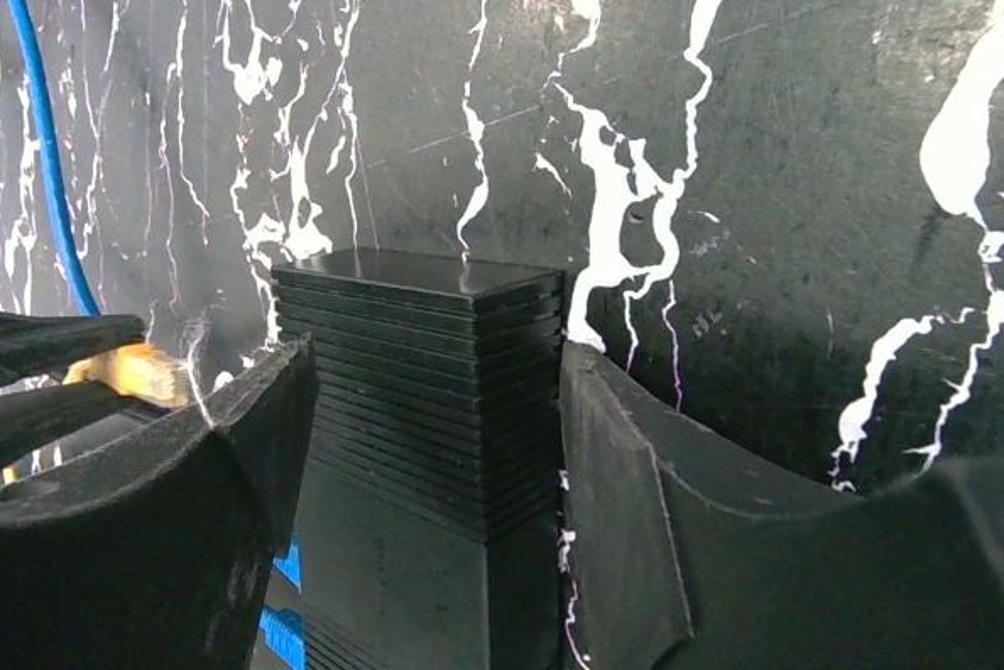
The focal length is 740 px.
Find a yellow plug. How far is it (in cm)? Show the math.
Location: (136, 369)
Edges: (89, 359), (189, 384)
Size in the image = √((189 − 89)² + (384 − 359)²) = 103 px
True size ≈ 2.9 cm
Depth = focal length × true size / size in the image = 740 × 2.9 / 103 = 20.8 cm
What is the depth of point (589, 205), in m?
0.146
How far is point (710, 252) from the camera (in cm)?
13.1
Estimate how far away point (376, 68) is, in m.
0.181
